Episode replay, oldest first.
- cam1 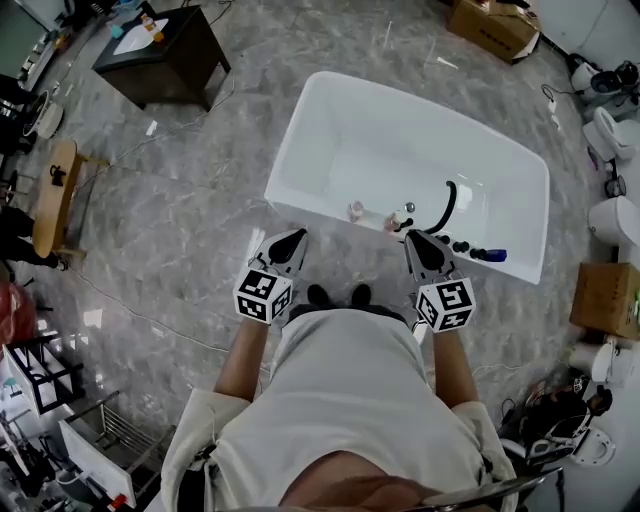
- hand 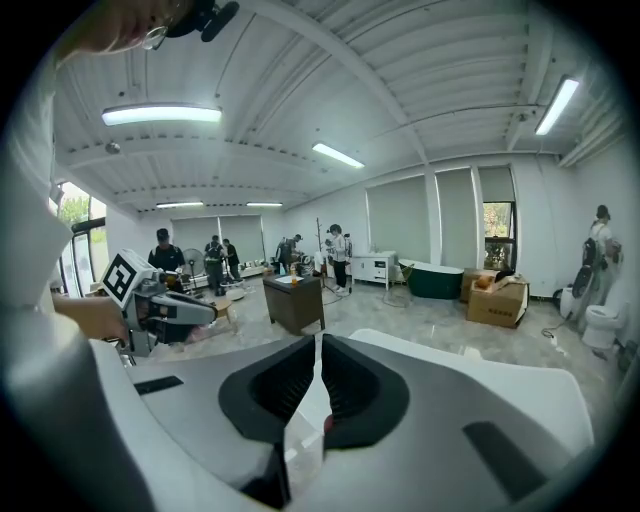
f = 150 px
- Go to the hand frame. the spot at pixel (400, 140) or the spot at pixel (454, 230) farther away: The spot at pixel (454, 230).
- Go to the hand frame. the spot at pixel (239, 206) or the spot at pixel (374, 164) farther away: The spot at pixel (239, 206).
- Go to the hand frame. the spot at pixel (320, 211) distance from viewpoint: 5.17 m.
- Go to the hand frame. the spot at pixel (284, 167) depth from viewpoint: 3.01 m.
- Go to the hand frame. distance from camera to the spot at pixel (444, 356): 0.66 m.
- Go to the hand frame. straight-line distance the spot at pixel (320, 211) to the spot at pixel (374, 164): 2.46 m.
